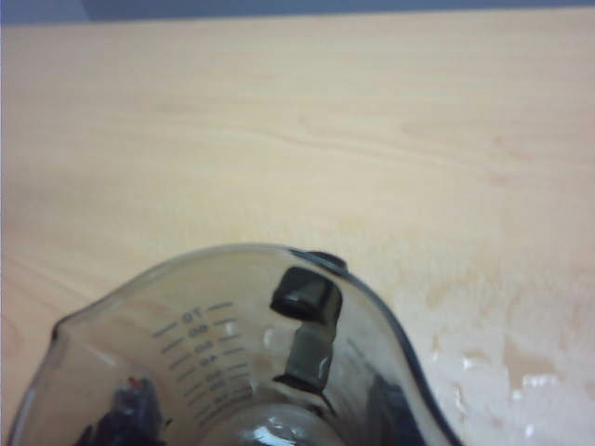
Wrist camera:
How far into the scene is the point at column 167, row 311, counting from the camera? Use a full sentence.
Answer: In this image, the depth of the point at column 167, row 311 is roughly 109mm.
quick check: the point at column 241, row 229 or the point at column 548, row 337 closer to cam? Use a full sentence.
Answer: Measured from the camera, the closer of the point at column 241, row 229 and the point at column 548, row 337 is the point at column 548, row 337.
Straight-line distance, the point at column 564, row 270 to the point at column 440, row 338? Use a full sentence.
Answer: The point at column 564, row 270 and the point at column 440, row 338 sit about 55mm from each other.
Say whether the point at column 98, row 112 sits closer to the lens than the point at column 564, row 270 does. (yes/no)
Answer: no
Please tell me the depth of the point at column 548, row 321 as seen from the camera. Use a full sentence.
Answer: From the lens, the point at column 548, row 321 is about 140mm away.
